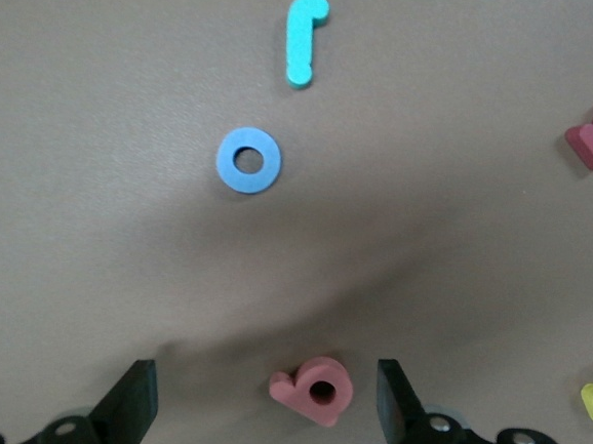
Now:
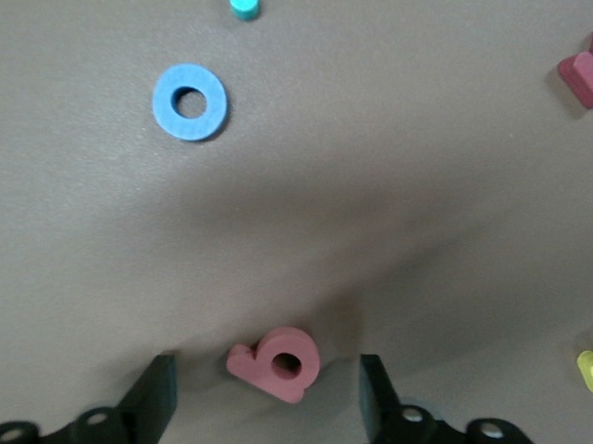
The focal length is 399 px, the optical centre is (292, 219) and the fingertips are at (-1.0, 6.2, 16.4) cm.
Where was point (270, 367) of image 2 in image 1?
[308, 394]
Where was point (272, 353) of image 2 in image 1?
[310, 381]
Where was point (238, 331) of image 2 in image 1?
[279, 360]
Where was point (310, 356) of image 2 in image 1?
[344, 384]
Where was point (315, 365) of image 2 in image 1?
[348, 393]
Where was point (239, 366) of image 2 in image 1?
[280, 392]
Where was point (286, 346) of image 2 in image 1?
[323, 375]
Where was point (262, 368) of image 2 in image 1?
[301, 395]
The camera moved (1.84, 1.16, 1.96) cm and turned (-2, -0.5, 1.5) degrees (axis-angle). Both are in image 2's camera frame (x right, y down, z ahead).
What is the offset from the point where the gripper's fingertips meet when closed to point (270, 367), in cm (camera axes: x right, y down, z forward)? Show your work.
In image 1: (308, 394)
Lens distortion: small
Corrected for the turn = (308, 394) rotated by (2, 0.5, -1.5) degrees = (316, 377)
Parallax in x = 316 − 270 = 46 px
Pixels from centre = 316 − 292 = 24 px
Depth = (focal length × move right − pixels from centre × move ahead) ÷ parallax = (399 × 1.84 − 24 × 1.96) ÷ 46 = (734.16 − 47.04) ÷ 46 = 687.12 ÷ 46 = 14.9 cm
Right of the camera = (x − centre x) × depth ÷ focal length = (270 − 292) × 14.9 ÷ 399 = -0.8 cm
Down from the camera = (y − centre y) × depth ÷ focal length = (367 − 219) × 14.9 ÷ 399 = 5.5 cm
Offset = (right, down, depth) − fingertips = (-0.8, 5.5, 14.9) − (-1.0, 6.2, 16.4) = (0.2, -0.7, -1.5) cm
Between the fingers? yes
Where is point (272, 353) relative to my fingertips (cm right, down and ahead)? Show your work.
In image 1: (310, 381)
Lens distortion: small
Corrected for the turn = (310, 381) rotated by (2, 0.5, -1.5) degrees = (317, 365)
Parallax in x = 317 − 272 = 45 px
Pixels from centre = 317 − 292 = 25 px
Depth = (focal length × move right − pixels from centre × move ahead) ÷ parallax = (399 × 1.84 − 25 × 1.96) ÷ 45 = (734.16 − 49) ÷ 45 = 685.16 ÷ 45 = 15.2 cm
Right of the camera = (x − centre x) × depth ÷ focal length = (272 − 292) × 15.2 ÷ 399 = -0.8 cm
Down from the camera = (y − centre y) × depth ÷ focal length = (353 − 219) × 15.2 ÷ 399 = 5.1 cm
Offset = (right, down, depth) − fingertips = (-0.8, 5.1, 15.2) − (-1.0, 6.2, 16.4) = (0.2, -1.1, -1.2) cm
Between the fingers? maybe
